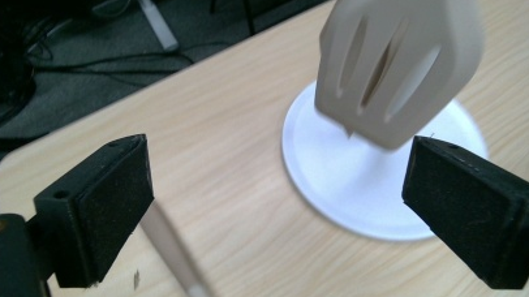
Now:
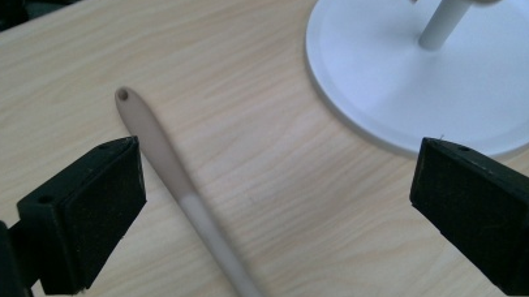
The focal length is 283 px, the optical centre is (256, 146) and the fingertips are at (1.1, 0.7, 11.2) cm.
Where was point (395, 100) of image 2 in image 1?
[354, 192]
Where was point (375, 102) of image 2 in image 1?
[339, 194]
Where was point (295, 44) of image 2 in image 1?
[273, 144]
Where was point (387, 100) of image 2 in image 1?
[348, 192]
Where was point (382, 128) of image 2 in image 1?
[345, 215]
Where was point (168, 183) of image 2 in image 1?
[177, 274]
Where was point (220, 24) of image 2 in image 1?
[213, 128]
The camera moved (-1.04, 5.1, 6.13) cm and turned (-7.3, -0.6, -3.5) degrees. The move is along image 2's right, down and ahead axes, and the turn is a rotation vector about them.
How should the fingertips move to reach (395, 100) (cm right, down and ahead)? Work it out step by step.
In image 1: (354, 192)
Lens distortion: small
Corrected for the turn = (354, 192) rotated by (7.3, 0.6, 3.5) degrees = (354, 162)
Disparity in y = 162 − 100 = 62 px
Pixels from centre = 162 − 146 = 16 px
Depth = (focal length × move down − pixels from centre × move ahead) ÷ disparity = (283 × 5.1 − 16 × 6.13) ÷ 62 = (1443.3 − 98.08) ÷ 62 = 1345.22 ÷ 62 = 21.7 cm
Right of the camera = (x − centre x) × depth ÷ focal length = (395 − 256) × 21.7 ÷ 283 = 10.7 cm
Down from the camera = (y − centre y) × depth ÷ focal length = (100 − 146) × 21.7 ÷ 283 = -3.5 cm
From the fingertips = (right, down, depth) − fingertips = (10.7, -3.5, 21.7) − (1.1, 0.7, 11.2) = (9.6, -4.2, 10.5) cm
Between the fingers? no
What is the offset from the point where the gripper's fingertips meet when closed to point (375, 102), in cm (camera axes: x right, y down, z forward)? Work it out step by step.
In image 1: (339, 194)
Lens distortion: small
Corrected for the turn = (339, 194) rotated by (7.3, 0.6, 3.5) degrees = (339, 163)
Disparity in y = 163 − 102 = 61 px
Pixels from centre = 163 − 146 = 17 px
Depth = (focal length × move down − pixels from centre × move ahead) ÷ disparity = (283 × 5.1 − 17 × 6.13) ÷ 61 = (1443.3 − 104.21) ÷ 61 = 1339.09 ÷ 61 = 22.0 cm
Right of the camera ≈ 9.4 cm
Down from the camera ≈ -3.5 cm
From the fingertips = (right, down, depth) − fingertips = (9.4, -3.5, 22.0) − (1.1, 0.7, 11.2) = (8.3, -4.2, 10.8) cm
Between the fingers? no
